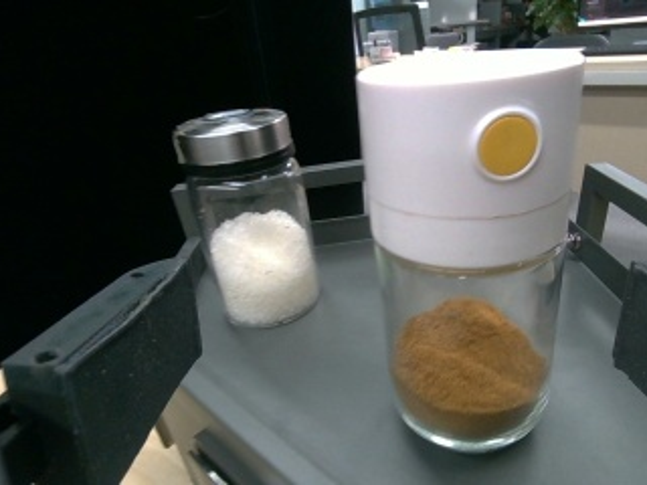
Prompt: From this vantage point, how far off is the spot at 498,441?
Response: About 13.8 centimeters.

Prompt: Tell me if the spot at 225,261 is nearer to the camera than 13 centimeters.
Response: No.

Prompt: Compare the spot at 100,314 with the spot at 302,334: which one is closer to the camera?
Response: The spot at 100,314.

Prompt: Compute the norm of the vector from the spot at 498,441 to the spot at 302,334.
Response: About 10.9 centimeters.

